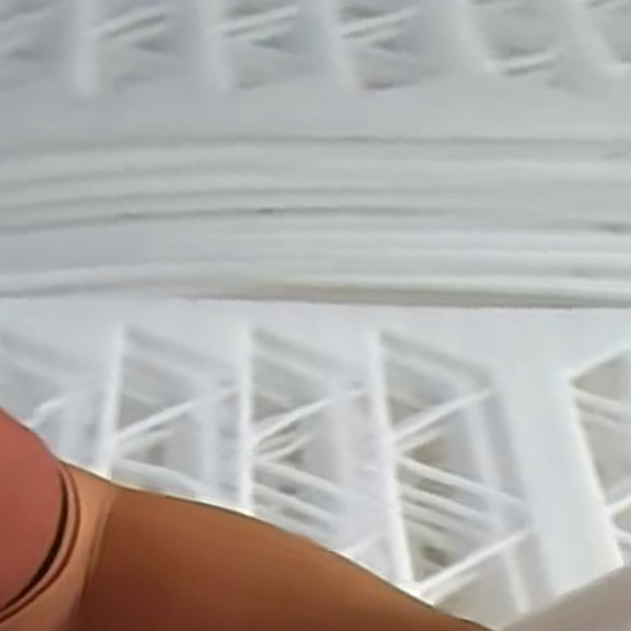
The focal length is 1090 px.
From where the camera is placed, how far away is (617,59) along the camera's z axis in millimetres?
1398

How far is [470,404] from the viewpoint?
1194mm

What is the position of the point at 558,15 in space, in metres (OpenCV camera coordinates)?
(0.326, -0.397, 1.505)

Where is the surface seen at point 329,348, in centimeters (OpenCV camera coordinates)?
(1.6, 3.8, 122.9)

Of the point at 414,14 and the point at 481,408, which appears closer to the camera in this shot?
the point at 481,408

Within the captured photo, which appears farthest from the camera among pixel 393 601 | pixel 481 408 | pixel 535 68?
pixel 535 68

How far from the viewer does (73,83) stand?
48.57 inches

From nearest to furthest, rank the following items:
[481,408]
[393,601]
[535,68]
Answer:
[393,601]
[481,408]
[535,68]

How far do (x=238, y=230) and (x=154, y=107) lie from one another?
0.517ft

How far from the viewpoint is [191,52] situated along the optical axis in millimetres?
1305

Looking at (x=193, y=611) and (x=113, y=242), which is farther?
(x=113, y=242)

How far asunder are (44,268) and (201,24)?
0.376m

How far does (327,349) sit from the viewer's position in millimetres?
1229

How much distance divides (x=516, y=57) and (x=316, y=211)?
0.341m

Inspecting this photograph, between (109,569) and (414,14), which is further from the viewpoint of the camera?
(414,14)

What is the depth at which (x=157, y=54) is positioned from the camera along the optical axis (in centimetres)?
130.8

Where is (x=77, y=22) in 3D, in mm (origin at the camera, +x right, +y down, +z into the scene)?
(-284, -347, 1369)

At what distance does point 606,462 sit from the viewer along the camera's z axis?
1.217 meters

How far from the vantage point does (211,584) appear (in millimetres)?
395

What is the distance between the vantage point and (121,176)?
48.32 inches

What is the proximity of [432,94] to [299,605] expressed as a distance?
0.966m

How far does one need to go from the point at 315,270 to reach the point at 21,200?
33.2 cm

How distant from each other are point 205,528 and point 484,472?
804 millimetres
